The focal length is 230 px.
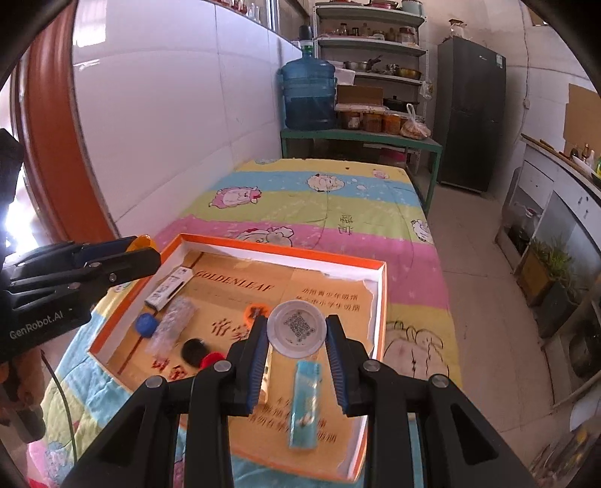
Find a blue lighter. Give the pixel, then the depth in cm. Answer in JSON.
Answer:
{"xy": [305, 403], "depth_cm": 16.5}

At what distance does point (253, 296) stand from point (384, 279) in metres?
0.151

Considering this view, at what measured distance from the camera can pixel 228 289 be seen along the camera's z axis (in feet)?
0.909

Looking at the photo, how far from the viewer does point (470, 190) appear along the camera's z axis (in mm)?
1727

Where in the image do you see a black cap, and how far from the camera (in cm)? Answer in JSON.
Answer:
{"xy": [195, 351], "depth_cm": 20.4}

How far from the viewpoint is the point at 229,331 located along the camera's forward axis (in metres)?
0.231

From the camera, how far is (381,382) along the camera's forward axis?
0.069m

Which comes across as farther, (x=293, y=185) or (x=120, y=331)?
(x=293, y=185)

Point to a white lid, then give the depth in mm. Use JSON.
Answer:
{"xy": [296, 330], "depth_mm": 115}

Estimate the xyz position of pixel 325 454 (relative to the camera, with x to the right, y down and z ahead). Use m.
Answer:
(0.022, 0.157, 0.140)

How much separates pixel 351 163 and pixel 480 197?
1.926m

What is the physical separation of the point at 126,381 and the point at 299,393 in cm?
19.6

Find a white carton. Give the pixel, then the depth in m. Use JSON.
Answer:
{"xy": [167, 287], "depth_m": 0.261}

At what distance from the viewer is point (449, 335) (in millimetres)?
211

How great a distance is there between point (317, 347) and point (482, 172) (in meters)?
2.411

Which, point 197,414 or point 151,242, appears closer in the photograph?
point 197,414

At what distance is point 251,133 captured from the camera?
0.740 m

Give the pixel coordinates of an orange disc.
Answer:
(255,311)

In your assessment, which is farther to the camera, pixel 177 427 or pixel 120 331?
pixel 120 331

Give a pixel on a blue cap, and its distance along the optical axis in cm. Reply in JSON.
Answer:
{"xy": [146, 324], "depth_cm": 22.3}

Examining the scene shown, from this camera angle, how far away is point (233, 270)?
304 mm

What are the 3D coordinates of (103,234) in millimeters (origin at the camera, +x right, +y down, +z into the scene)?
(-320, -47, 277)

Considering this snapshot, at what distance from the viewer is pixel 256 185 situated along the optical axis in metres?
0.523
